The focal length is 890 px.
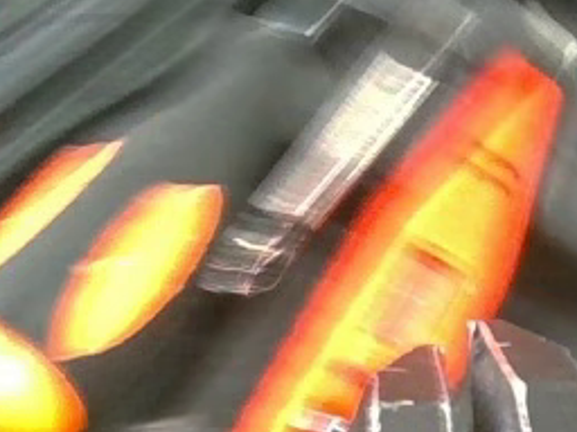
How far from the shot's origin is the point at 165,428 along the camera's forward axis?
0.10 m

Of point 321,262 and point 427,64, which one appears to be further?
point 427,64

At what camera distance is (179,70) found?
0.486 feet

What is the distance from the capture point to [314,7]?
0.535ft

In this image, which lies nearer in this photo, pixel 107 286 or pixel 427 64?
pixel 107 286

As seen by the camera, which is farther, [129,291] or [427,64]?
[427,64]

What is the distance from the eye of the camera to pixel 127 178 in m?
0.12

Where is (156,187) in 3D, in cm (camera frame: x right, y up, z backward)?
(-1.8, 0.4, -12.5)

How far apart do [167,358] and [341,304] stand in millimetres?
23

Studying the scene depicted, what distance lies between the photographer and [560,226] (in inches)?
5.19

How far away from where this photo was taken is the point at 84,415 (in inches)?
4.13

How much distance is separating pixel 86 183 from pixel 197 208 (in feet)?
0.05

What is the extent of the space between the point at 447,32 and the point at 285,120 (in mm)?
37

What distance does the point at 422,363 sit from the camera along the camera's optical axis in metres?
0.09

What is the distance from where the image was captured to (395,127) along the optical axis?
0.469ft

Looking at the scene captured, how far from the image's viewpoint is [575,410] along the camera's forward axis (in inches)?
2.69

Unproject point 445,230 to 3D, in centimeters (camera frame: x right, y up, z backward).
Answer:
(2.2, -0.2, -12.5)

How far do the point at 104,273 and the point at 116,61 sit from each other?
0.05 metres

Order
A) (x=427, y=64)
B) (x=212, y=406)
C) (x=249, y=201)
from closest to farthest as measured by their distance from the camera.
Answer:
(x=212, y=406) → (x=249, y=201) → (x=427, y=64)

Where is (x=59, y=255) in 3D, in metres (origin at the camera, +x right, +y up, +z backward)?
(-0.028, -0.005, -0.114)

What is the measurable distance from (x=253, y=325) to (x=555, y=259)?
0.155 ft

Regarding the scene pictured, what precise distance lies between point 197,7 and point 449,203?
0.197 feet

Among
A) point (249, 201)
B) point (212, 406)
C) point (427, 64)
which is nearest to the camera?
point (212, 406)
